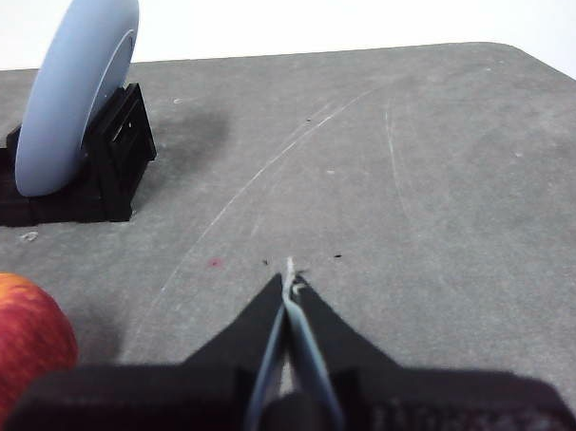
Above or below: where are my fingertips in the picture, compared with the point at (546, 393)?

above

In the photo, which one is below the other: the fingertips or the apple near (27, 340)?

the apple near (27, 340)

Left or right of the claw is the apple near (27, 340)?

left

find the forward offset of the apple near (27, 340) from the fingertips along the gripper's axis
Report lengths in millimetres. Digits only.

42

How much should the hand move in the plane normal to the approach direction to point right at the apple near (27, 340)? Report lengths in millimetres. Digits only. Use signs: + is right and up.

[-117, -55]

